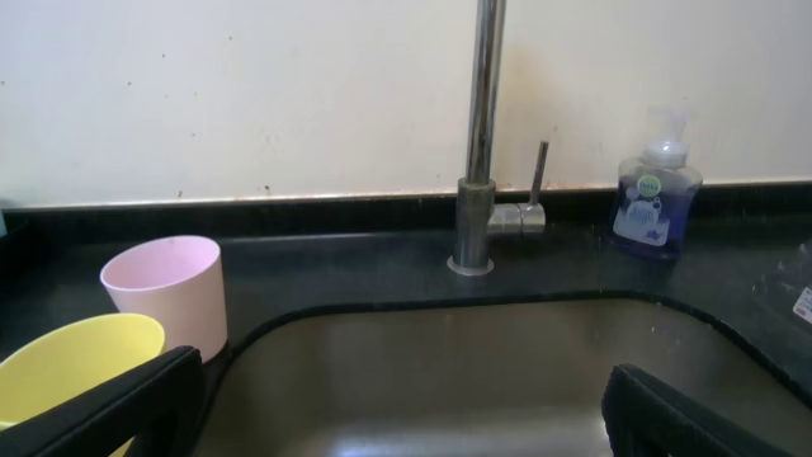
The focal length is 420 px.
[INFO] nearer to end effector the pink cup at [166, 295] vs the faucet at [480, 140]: The pink cup.
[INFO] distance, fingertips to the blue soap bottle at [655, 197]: 0.45 m.
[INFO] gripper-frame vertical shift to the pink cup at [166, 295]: Down by 0.09 m.
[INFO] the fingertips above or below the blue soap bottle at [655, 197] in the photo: Below.
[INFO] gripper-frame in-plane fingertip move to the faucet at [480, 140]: Right by 0.06 m and down by 0.03 m.
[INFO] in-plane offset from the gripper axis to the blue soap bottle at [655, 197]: Right by 0.26 m and down by 0.10 m.
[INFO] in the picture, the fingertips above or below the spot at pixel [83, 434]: Above.
